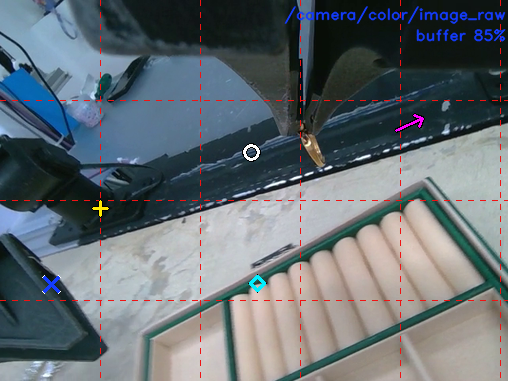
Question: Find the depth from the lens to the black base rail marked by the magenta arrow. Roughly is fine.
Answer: Approximately 30 centimetres

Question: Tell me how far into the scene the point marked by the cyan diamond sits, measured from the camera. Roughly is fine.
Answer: Approximately 23 centimetres

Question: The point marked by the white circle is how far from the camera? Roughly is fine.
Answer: Approximately 41 centimetres

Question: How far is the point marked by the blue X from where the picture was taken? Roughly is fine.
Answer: Approximately 25 centimetres

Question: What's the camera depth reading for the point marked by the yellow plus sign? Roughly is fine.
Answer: Approximately 50 centimetres

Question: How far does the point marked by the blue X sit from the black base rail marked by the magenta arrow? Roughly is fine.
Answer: Approximately 33 centimetres

